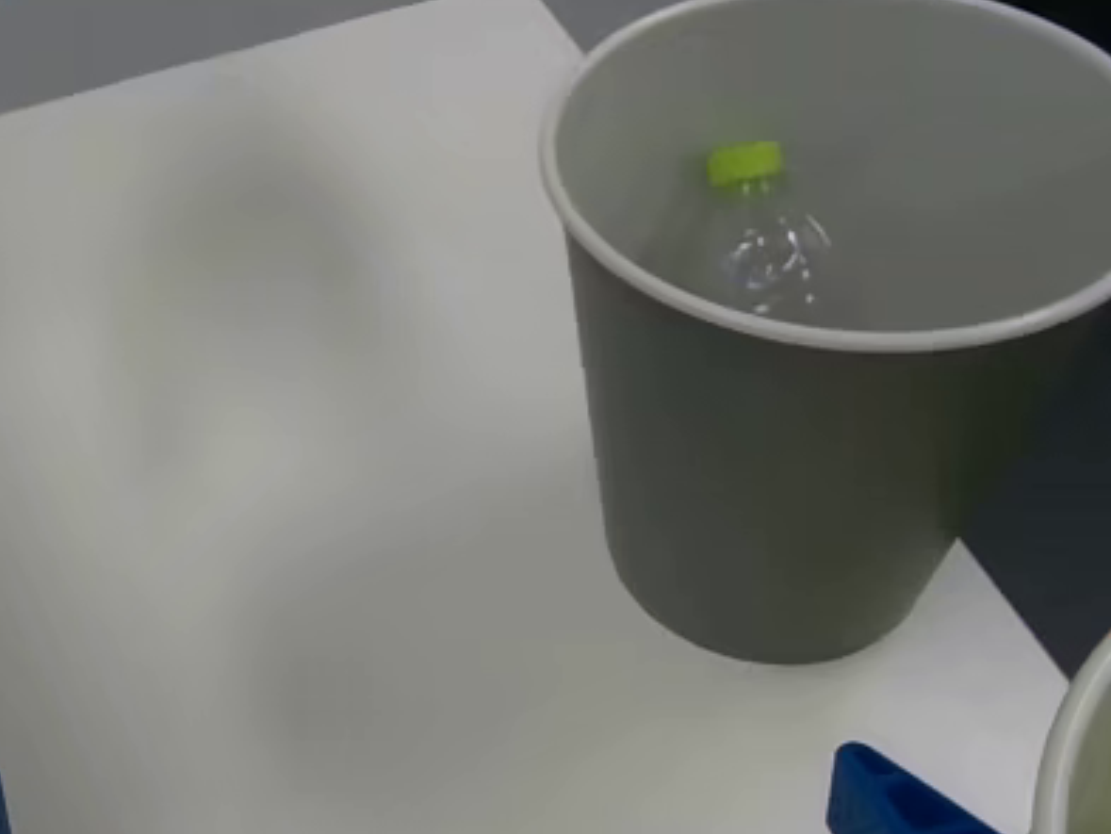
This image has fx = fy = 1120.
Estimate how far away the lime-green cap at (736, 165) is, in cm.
45.7
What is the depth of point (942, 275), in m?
0.492
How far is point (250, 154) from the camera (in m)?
0.823
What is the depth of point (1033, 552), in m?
1.372
